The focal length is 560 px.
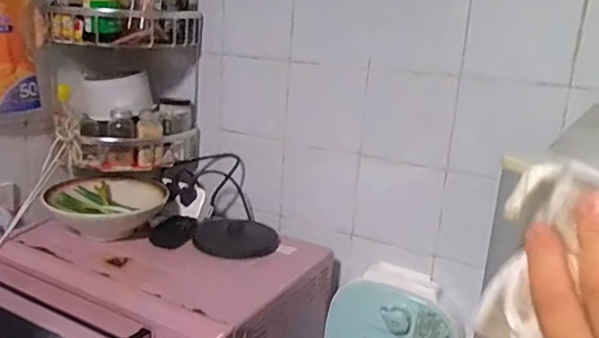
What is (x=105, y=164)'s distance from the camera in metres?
1.032

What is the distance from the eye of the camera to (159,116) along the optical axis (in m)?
1.044

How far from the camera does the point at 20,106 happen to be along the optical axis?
3.157 feet

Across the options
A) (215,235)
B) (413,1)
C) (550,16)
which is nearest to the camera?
(550,16)

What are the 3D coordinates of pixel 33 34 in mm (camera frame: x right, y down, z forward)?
(-468, -236, 943)

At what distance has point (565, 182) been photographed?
292mm

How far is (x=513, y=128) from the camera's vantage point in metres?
0.855

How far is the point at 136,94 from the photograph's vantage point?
1.053 metres

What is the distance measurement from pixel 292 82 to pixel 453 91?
28.4 cm

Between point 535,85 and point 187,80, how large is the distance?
625mm

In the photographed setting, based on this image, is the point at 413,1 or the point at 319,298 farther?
the point at 319,298

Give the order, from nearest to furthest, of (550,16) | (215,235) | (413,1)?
(550,16)
(413,1)
(215,235)

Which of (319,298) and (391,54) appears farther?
(319,298)

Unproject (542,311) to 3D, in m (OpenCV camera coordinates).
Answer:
(0.116, 0.068, 0.279)

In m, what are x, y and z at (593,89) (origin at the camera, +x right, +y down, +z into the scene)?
(0.401, -0.109, 0.796)

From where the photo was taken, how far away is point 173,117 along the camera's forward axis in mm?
1061

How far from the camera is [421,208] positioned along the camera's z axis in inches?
37.15

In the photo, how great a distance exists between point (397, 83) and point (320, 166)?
207 mm

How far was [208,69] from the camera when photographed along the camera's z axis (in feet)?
3.552

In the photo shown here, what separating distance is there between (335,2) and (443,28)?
0.606 feet

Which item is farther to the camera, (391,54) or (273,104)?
(273,104)

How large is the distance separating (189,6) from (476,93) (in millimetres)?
540

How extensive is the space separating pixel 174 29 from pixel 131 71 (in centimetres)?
12.9
